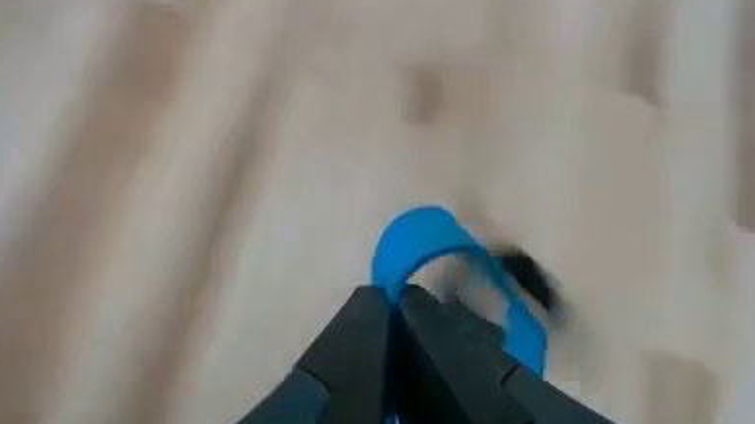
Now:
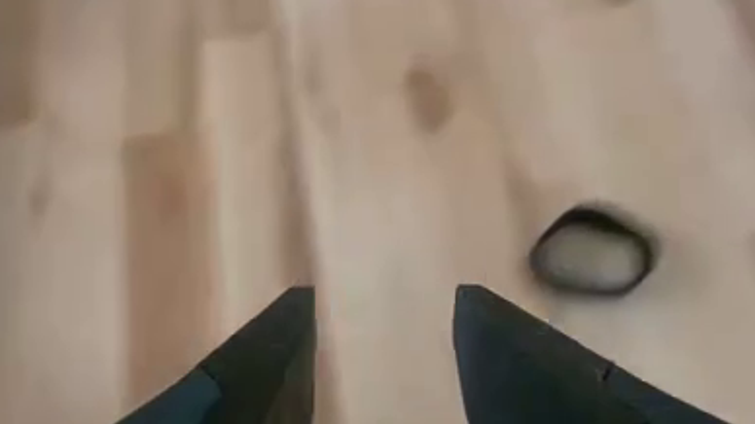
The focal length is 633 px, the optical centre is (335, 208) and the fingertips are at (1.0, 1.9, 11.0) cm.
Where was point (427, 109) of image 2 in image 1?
[421, 102]
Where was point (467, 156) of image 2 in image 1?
[436, 159]
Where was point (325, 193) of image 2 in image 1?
[288, 132]
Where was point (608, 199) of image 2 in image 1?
[542, 256]
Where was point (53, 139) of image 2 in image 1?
out of view
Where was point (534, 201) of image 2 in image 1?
[476, 226]
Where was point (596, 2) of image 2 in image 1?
[618, 87]
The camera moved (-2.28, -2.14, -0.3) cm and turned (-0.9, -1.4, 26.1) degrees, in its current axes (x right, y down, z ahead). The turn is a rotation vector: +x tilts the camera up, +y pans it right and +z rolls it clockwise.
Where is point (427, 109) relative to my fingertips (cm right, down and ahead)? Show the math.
In image 1: (421, 102)
Lens distortion: small
Without the rotation = (421, 102) rotated by (0.9, 1.4, -26.1) degrees = (379, 61)
Shift in x = 379 - 427 = -48 px
Pixels from centre = 379 - 335 = 44 px
Depth = (focal length * move right - pixels from centre * move ahead) / shift = (633 * (-2.28) - 44 * (-0.3)) / (-48) = (-1443.24 - (-13.2)) / (-48) = -1430.04 / (-48) = 29.8 cm
Right of the camera = (x - centre x) * depth / focal length = (427 - 335) * 29.8 / 633 = 4.3 cm
Down from the camera = (y - centre y) * depth / focal length = (109 - 208) * 29.8 / 633 = -4.7 cm
From the fingertips = (right, down, depth) - fingertips = (4.3, -4.7, 29.8) - (1.0, 1.9, 11.0) = (3.3, -6.6, 18.8) cm
Between the fingers? no
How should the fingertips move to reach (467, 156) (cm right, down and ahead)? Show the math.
In image 1: (436, 159)
Lens distortion: small
Without the rotation = (436, 159) rotated by (0.9, 1.4, -26.1) degrees = (417, 106)
Shift in x = 417 - 467 = -50 px
Pixels from centre = 417 - 335 = 82 px
Depth = (focal length * move right - pixels from centre * move ahead) / shift = (633 * (-2.28) - 82 * (-0.3)) / (-50) = (-1443.24 - (-24.6)) / (-50) = -1418.64 / (-50) = 28.4 cm
Right of the camera = (x - centre x) * depth / focal length = (467 - 335) * 28.4 / 633 = 5.9 cm
Down from the camera = (y - centre y) * depth / focal length = (156 - 208) * 28.4 / 633 = -2.3 cm
From the fingertips = (right, down, depth) - fingertips = (5.9, -2.3, 28.4) - (1.0, 1.9, 11.0) = (4.9, -4.2, 17.4) cm
Between the fingers? no
